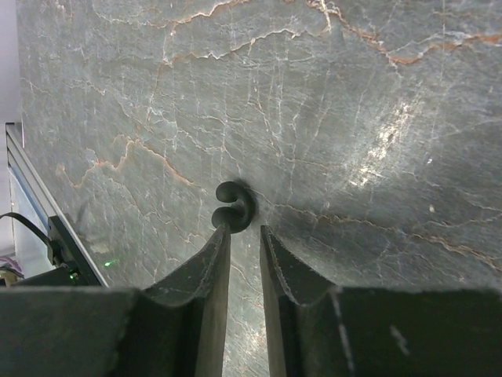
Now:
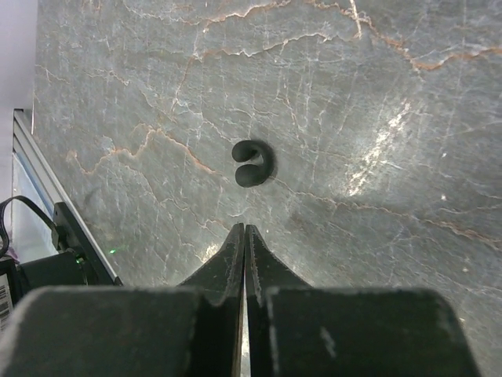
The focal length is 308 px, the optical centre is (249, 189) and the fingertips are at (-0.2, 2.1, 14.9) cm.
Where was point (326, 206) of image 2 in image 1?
[307, 220]
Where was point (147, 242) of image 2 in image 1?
[136, 256]
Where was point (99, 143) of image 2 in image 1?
[83, 155]
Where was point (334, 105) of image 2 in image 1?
[308, 108]
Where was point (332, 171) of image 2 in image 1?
[310, 181]
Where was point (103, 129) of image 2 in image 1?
[85, 141]
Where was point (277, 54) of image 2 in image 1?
[245, 55]
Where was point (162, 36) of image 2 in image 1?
[132, 42]
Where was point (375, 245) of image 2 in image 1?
[360, 262]
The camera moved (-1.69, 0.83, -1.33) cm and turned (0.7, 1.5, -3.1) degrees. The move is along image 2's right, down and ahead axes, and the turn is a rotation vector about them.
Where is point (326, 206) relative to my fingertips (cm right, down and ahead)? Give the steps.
Same point in image 1: (307, 220)
Lens distortion: small
With the camera's turn undone = (307, 220) rotated by (-0.7, -1.5, 3.1) degrees = (297, 227)
Disparity in x = 297 − 326 = -29 px
Pixels from centre = 297 − 249 = 48 px
Depth = (focal length × move right − pixels from centre × move ahead) / disparity = (308 × (-1.69) − 48 × (-1.33)) / (-29) = (-520.52 − (-63.84)) / (-29) = -456.68 / (-29) = 15.7 cm
Right of the camera = (x − centre x) × depth / focal length = (326 − 249) × 15.7 / 308 = 3.9 cm
Down from the camera = (y − centre y) × depth / focal length = (206 − 189) × 15.7 / 308 = 0.9 cm
From the fingertips = (right, down, depth) − fingertips = (3.9, 0.9, 15.7) − (-0.2, 2.1, 14.9) = (4.1, -1.2, 0.8) cm
Is that point where the fingertips would close? maybe
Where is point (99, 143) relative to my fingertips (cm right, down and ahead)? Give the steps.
Same point in image 1: (83, 155)
Lens distortion: small
With the camera's turn undone = (83, 155) rotated by (-0.7, -1.5, 3.1) degrees = (75, 149)
Disparity in x = 75 − 99 = -24 px
Pixels from centre = 75 − 249 = -174 px
Depth = (focal length × move right − pixels from centre × move ahead) / disparity = (308 × (-1.69) − (-174) × (-1.33)) / (-24) = (-520.52 − 231.42) / (-24) = -751.94 / (-24) = 31.3 cm
Right of the camera ≈ -15.4 cm
Down from the camera ≈ -4.7 cm
From the fingertips = (right, down, depth) − fingertips = (-15.4, -4.7, 31.3) − (-0.2, 2.1, 14.9) = (-15.2, -6.8, 16.4) cm
Is that point where the fingertips would close? no
